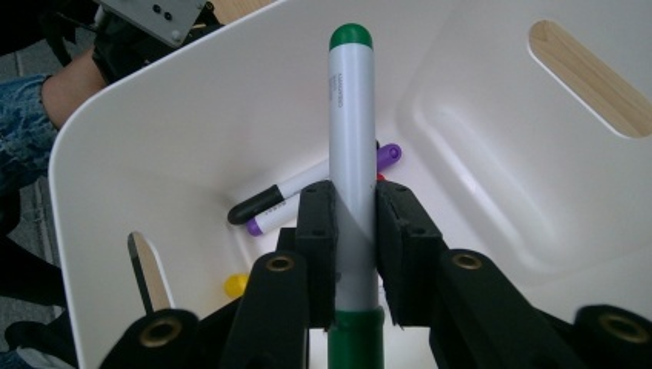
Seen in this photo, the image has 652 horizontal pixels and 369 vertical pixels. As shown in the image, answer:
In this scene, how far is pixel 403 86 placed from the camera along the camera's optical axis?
10.30 inches

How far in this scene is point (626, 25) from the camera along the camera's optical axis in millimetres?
150

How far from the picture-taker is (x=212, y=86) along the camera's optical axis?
17.7cm

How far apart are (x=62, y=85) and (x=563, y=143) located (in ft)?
1.212

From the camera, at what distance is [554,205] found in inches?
8.93

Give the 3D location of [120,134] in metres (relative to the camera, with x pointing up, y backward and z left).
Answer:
(0.025, -0.165, 0.102)

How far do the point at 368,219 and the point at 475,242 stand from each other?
0.589 ft

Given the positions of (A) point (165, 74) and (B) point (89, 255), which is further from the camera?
(A) point (165, 74)

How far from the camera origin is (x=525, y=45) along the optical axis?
0.199 meters

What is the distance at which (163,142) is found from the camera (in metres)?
0.189

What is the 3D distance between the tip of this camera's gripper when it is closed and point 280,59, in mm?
109

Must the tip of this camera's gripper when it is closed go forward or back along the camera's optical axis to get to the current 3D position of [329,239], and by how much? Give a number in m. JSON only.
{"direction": "back", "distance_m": 0.040}

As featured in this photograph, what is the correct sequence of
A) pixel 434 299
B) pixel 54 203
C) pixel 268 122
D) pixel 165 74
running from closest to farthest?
pixel 434 299
pixel 54 203
pixel 165 74
pixel 268 122

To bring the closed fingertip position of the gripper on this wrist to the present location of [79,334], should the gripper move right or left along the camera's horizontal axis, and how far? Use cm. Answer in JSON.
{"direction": "left", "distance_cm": 9.1}

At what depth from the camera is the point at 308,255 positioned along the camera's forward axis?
7.3 cm

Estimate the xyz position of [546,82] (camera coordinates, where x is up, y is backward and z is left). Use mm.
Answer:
(61, -198, -132)

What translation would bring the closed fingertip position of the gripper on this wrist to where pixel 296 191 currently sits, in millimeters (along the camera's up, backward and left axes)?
(1, -148, 32)

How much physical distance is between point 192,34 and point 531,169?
26.2cm

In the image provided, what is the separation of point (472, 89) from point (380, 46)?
8.1 cm

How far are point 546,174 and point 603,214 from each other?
1.58 inches

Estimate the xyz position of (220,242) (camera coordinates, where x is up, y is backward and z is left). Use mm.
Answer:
(-43, -251, 79)

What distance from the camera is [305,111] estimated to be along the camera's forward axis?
9.06 inches

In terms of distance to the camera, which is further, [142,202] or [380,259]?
[142,202]

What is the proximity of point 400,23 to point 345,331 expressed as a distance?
0.185 metres

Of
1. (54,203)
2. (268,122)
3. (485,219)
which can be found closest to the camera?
(54,203)

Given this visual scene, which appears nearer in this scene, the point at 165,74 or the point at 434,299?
the point at 434,299

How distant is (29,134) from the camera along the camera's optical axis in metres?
0.271
